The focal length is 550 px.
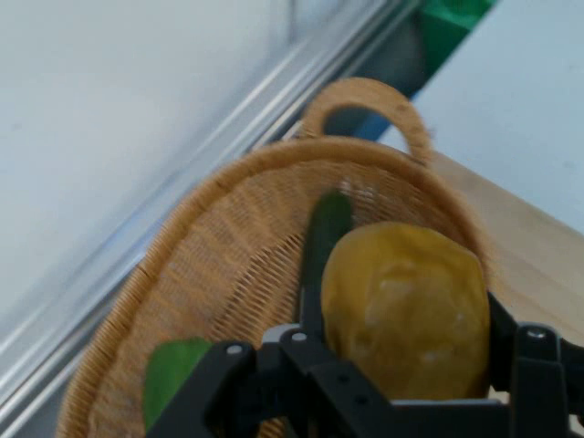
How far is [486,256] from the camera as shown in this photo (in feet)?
1.340

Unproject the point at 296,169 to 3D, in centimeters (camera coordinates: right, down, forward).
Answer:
(0.3, -4.4, 49.5)

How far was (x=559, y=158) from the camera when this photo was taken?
0.503 m

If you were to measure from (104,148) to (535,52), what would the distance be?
45.6 centimetres

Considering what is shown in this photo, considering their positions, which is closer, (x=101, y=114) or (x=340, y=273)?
(x=340, y=273)

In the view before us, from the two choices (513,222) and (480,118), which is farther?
(480,118)

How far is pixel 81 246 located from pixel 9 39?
23.6 centimetres

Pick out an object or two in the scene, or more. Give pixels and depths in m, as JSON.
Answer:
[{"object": "yellow-brown fruit", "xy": [407, 310], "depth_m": 0.146}]

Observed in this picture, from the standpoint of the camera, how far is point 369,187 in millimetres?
484

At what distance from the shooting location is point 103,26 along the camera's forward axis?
513 millimetres

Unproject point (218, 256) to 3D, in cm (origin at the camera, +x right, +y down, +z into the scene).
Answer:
(-6.8, 3.6, 50.7)

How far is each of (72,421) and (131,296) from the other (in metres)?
0.103

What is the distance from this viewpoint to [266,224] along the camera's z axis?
20.34 inches

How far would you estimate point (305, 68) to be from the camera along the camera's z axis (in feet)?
2.232

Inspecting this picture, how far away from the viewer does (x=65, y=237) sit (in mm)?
597

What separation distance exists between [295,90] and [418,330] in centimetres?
56.0

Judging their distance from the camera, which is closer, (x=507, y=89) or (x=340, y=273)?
(x=340, y=273)

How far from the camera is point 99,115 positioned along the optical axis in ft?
1.824
